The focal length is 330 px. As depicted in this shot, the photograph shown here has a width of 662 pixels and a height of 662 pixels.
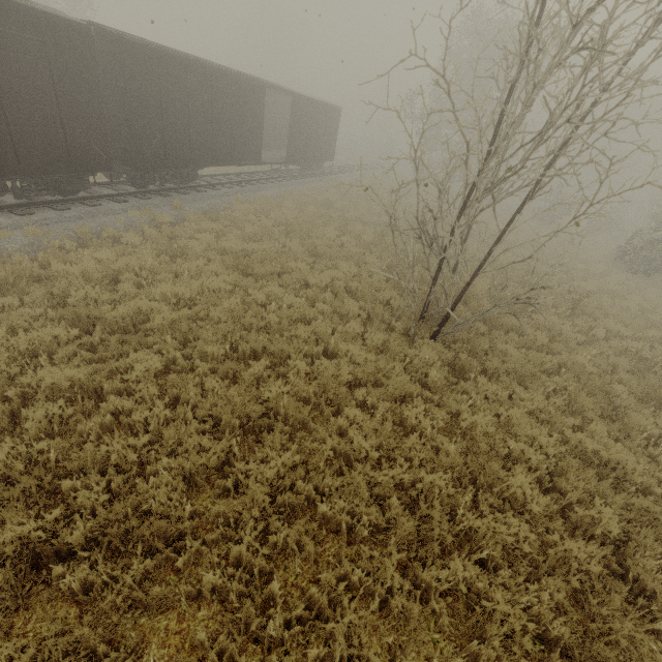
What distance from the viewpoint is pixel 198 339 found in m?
7.12

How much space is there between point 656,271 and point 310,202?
19.8 meters

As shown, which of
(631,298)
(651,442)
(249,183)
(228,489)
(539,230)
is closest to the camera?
(228,489)

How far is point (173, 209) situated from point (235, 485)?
11.9 meters

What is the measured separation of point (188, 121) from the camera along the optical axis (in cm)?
1301

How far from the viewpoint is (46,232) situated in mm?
8953

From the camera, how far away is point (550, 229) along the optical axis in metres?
27.1

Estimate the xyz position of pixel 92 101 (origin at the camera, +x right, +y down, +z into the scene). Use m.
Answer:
(-7.02, -6.75, 9.75)

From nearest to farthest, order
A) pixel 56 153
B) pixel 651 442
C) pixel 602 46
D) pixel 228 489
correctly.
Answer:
pixel 228 489 → pixel 602 46 → pixel 651 442 → pixel 56 153

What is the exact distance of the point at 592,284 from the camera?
14070mm

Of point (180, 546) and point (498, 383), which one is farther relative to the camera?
point (498, 383)

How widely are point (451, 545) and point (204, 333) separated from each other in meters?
5.36

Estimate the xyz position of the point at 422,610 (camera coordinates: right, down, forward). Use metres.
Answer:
(1.05, 3.22, 3.81)

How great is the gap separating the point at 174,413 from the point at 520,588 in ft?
16.7

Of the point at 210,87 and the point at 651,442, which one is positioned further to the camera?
the point at 210,87

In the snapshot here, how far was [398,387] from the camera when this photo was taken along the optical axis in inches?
244

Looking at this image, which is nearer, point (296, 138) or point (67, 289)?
point (67, 289)

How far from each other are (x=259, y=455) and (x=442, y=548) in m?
2.74

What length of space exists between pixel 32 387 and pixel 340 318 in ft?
20.2

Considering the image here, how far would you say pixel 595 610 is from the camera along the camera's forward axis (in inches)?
150

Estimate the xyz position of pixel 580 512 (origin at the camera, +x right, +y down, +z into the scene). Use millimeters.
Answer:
(3658, 2659, 4848)

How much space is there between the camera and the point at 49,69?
8.59m

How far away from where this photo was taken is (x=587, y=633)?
3.90m
